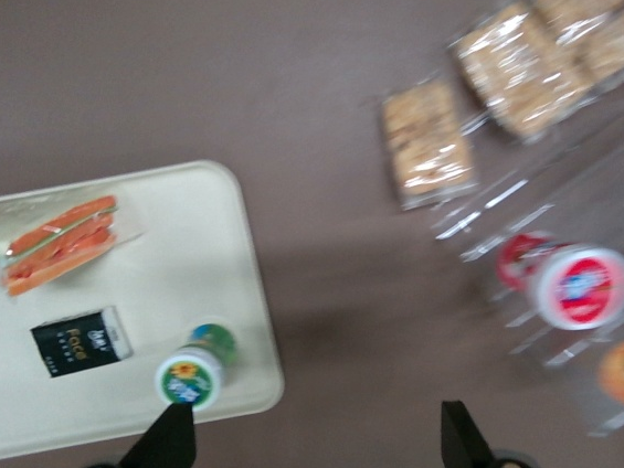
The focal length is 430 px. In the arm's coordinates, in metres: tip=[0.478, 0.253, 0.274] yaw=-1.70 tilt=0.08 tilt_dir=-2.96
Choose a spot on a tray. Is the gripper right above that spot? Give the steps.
Tray: at (228, 231)
Where the gripper would land: (332, 255)
Gap right in the picture ≈ -0.102 m
Gap up in the picture ≈ 0.028 m
Picture right, in the arm's axes = (cos(yaw), sin(yaw)) = (cos(-1.70), sin(-1.70)) = (-0.129, -0.992)
Picture up, in the arm's axes = (-sin(yaw), cos(yaw)) = (0.992, -0.129)
Move = gap right × picture right + gap up × picture up = -0.102 × (-0.129, -0.992) + 0.028 × (0.992, -0.129) = (0.041, 0.098) m
Goal = tip + move = (0.478, 0.253) + (0.041, 0.098) = (0.519, 0.351) m
Length of the move = √(0.041² + 0.098²) = 0.106 m
Lined up (within 0.02 m)? 0.106 ≥ 0.02, so no
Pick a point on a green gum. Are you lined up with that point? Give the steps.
Green gum: at (193, 373)
Where the gripper would land: (332, 255)
Gap right in the picture ≈ -0.120 m
Gap up in the picture ≈ -0.082 m
Picture right, in the arm's axes = (cos(yaw), sin(yaw)) = (cos(-1.70), sin(-1.70)) = (-0.129, -0.992)
Picture up, in the arm's axes = (-sin(yaw), cos(yaw)) = (0.992, -0.129)
Move = gap right × picture right + gap up × picture up = -0.120 × (-0.129, -0.992) + (-0.082) × (0.992, -0.129) = (-0.066, 0.130) m
Goal = tip + move = (0.478, 0.253) + (-0.066, 0.130) = (0.412, 0.383) m
Length of the move = √((-0.066)² + 0.130²) = 0.146 m
Lined up (within 0.02 m)? 0.146 ≥ 0.02, so no
